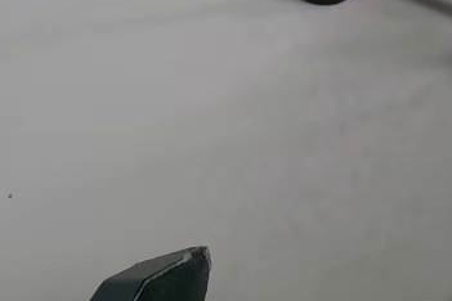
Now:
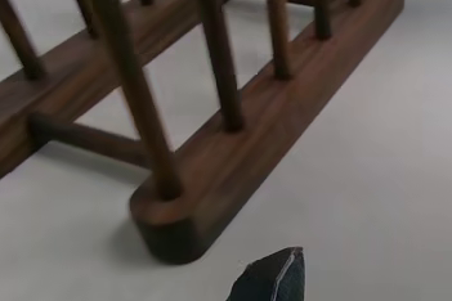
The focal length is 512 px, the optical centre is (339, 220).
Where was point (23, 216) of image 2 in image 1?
[361, 30]
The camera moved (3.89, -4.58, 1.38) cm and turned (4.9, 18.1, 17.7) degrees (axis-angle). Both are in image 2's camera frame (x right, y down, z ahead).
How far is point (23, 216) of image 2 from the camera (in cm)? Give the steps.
Match in image 1: (361, 30)
Lens distortion: small
Corrected for the turn = (361, 30) rotated by (-4.9, -18.1, -17.7) degrees = (145, 97)
Disparity in x = 145 − 23 = 122 px
Pixels from centre = 145 − 339 = -194 px
Depth = (focal length × move right − pixels from centre × move ahead) ÷ disparity = (512 × 3.89 − (-194) × 1.38) ÷ 122 = (1991.68 − (-267.72)) ÷ 122 = 2259.4 ÷ 122 = 18.5 cm
